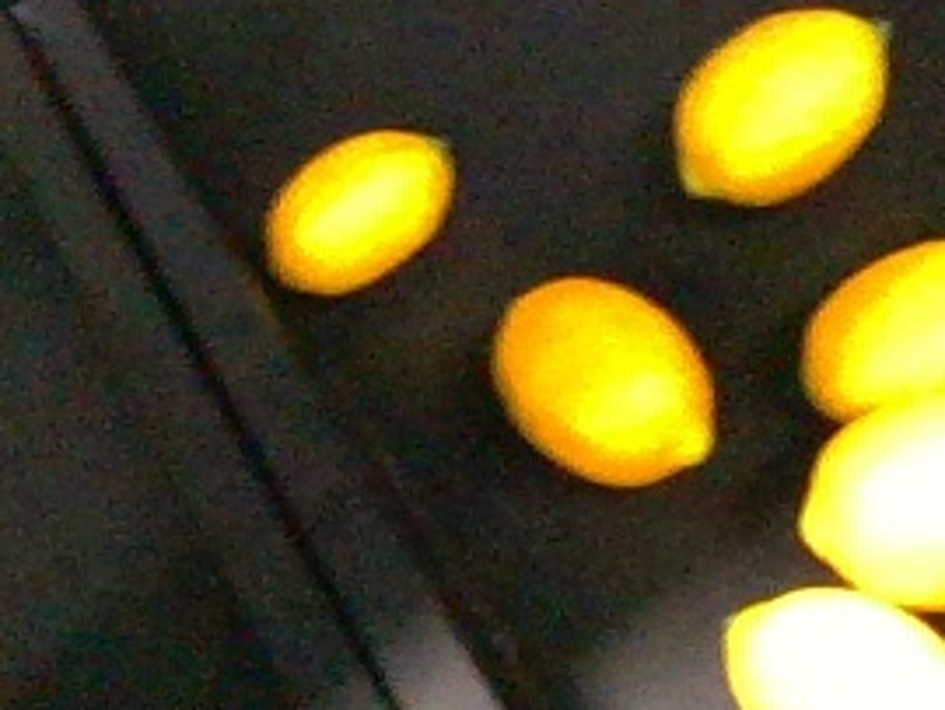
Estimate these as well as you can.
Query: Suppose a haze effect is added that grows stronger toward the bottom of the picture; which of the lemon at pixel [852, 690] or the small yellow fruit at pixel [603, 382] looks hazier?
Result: the lemon
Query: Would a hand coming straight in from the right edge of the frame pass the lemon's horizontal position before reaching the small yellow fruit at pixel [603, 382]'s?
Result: yes
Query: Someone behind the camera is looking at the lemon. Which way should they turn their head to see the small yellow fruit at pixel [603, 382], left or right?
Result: left
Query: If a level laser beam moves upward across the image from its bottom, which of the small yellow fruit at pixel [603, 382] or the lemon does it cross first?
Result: the lemon
